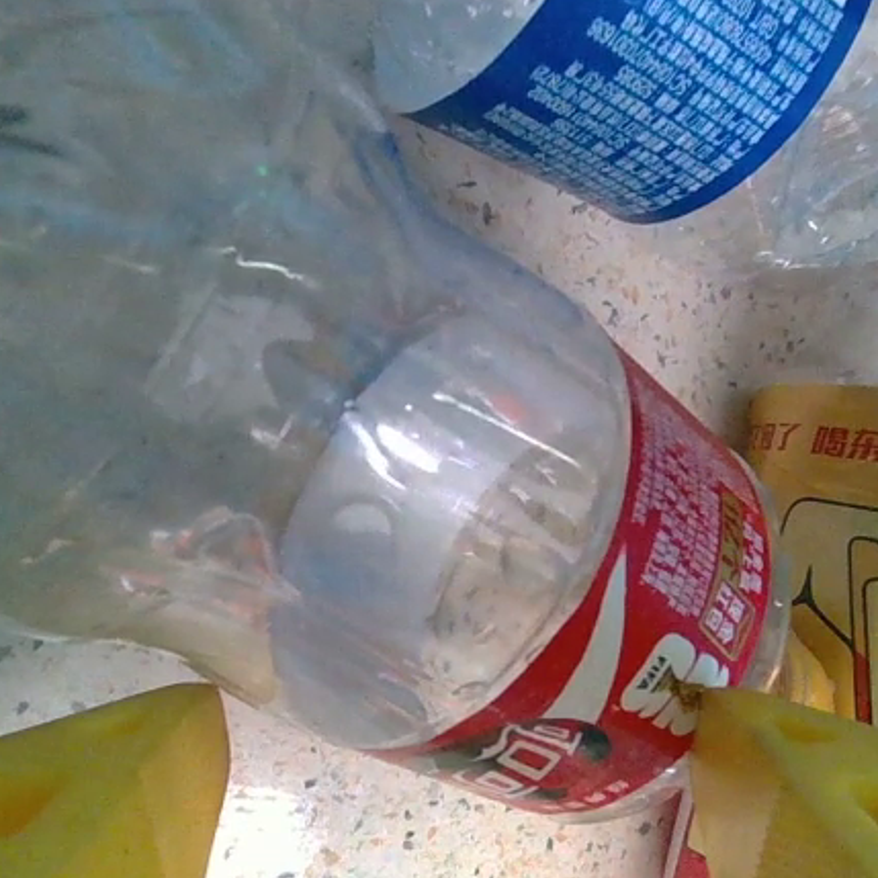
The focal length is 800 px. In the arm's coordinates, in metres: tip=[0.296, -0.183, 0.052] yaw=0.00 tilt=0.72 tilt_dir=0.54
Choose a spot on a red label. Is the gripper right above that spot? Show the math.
Red label: pixel (600, 715)
Spot straight below the gripper: (454, 731)
Gap right in the image: about 0.010 m
Gap up in the image: about 0.004 m
Image right, in the arm's axes = (cos(yaw), sin(yaw)) = (cos(0.00), sin(0.00)) = (1.000, 0.000)
Image up, in the arm's axes = (-sin(yaw), cos(yaw)) = (0.000, 1.000)
Move = gap right * image right + gap up * image up = 0.010 * (1.000, 0.000) + 0.004 * (0.000, 1.000) = (0.010, 0.004) m
New position = tip + move = (0.296, -0.183) + (0.010, 0.004) = (0.306, -0.179) m
Length of the move = sqrt(0.010^2 + 0.004^2) = 0.011 m
Lined up (within 0.02 m)? 0.011 < 0.02, so yes
